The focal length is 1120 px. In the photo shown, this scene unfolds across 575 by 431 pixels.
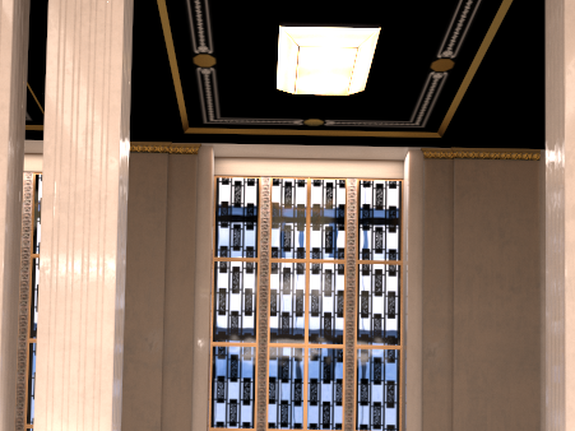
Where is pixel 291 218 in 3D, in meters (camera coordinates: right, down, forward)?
(0.06, 0.06, 17.92)

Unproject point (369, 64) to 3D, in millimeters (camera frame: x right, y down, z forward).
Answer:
(1014, -1850, 14582)

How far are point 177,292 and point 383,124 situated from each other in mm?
3922

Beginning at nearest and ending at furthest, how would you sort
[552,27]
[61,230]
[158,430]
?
[61,230] < [552,27] < [158,430]

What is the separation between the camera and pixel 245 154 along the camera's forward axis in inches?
708

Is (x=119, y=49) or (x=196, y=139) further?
(x=196, y=139)

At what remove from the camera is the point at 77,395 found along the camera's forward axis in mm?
9899

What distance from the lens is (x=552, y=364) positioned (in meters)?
10.5

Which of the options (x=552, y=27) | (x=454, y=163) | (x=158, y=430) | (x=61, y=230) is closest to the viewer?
(x=61, y=230)

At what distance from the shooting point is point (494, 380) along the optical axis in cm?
1673

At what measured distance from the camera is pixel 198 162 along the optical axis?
689 inches

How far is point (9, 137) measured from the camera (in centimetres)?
1051

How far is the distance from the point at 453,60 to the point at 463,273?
3781 mm

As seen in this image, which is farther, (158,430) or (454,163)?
(454,163)

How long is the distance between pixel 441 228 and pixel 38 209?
629 centimetres

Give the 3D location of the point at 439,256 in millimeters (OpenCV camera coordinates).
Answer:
(2295, 637, 17195)

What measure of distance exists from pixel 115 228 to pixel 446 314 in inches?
311

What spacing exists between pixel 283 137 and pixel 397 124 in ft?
5.61

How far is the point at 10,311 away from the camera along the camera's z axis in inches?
411

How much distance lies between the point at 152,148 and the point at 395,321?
15.1ft

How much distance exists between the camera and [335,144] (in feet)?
57.2

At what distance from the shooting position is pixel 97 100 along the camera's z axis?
34.7ft
